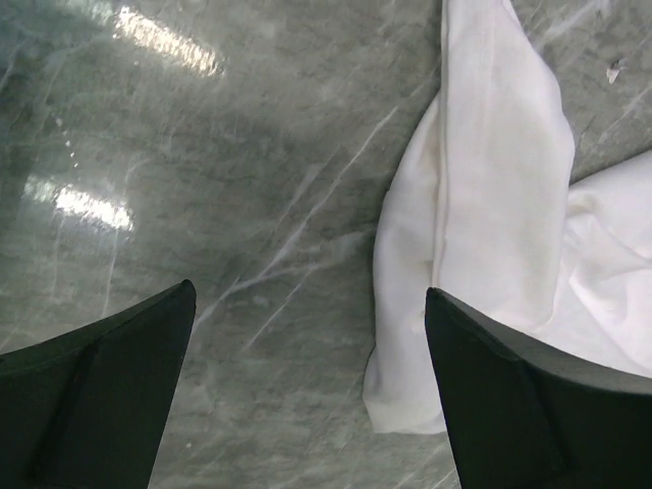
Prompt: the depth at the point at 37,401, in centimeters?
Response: 6.9

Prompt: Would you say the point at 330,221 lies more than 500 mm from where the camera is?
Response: no

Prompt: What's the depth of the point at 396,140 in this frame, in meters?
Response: 0.206

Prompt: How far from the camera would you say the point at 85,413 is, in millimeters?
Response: 83

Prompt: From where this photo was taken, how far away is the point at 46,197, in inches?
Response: 6.6

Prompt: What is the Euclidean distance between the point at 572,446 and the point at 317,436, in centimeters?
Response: 21.8

